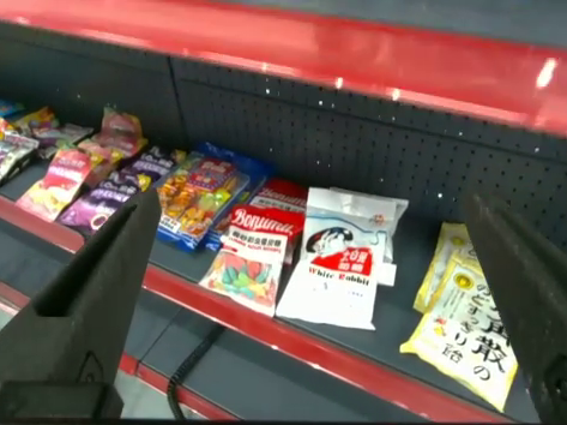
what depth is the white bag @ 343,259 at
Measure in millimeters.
About 582 millimeters.
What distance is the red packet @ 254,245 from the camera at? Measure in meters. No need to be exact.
Maybe 0.61 meters.
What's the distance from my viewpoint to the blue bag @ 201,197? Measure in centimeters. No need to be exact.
70 centimeters.
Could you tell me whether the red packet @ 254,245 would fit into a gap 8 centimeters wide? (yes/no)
No
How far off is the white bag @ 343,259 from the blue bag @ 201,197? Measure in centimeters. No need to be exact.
About 28 centimeters.
